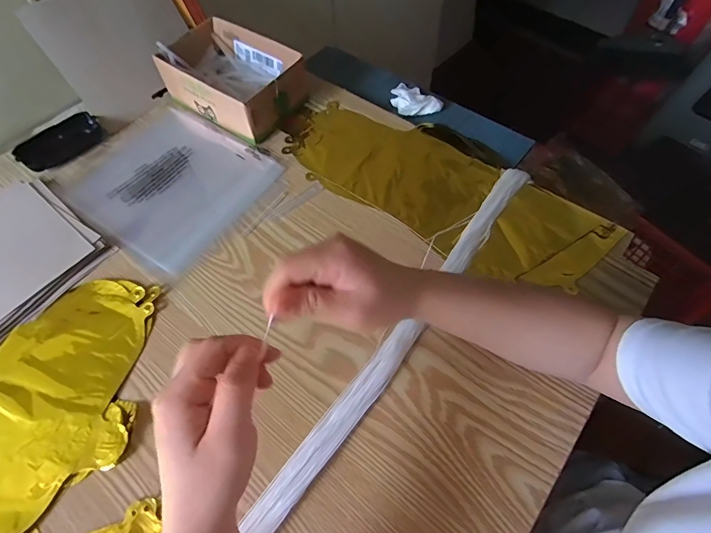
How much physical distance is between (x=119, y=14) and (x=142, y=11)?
3.2cm

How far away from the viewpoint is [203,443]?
0.203 meters

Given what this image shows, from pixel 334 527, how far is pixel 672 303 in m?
0.816

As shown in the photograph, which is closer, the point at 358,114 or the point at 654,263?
the point at 358,114

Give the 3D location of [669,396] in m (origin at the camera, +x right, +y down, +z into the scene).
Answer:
(0.221, 0.092, 0.287)

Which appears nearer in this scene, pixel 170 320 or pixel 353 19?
pixel 170 320

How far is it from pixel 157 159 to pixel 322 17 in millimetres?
590

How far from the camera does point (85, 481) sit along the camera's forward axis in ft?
1.204

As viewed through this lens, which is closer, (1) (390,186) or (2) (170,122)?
(1) (390,186)

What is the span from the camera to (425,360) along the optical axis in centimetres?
41.7

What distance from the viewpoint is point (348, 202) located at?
52.3 centimetres

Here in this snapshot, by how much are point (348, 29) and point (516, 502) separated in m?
1.474

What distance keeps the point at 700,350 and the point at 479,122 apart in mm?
466

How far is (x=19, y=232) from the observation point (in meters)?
0.494

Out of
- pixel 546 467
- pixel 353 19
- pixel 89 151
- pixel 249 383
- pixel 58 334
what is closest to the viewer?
pixel 249 383

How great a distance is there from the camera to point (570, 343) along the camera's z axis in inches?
13.52

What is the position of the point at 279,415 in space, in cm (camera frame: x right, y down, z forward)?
(-7.3, 14.4, 39.2)

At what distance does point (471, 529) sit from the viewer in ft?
1.125

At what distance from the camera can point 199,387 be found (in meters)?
0.215

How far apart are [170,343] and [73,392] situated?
0.099 m

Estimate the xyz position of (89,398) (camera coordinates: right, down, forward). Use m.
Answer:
(-0.262, 0.130, 0.402)

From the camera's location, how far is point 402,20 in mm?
1356

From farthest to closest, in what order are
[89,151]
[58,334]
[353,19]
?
[353,19], [89,151], [58,334]
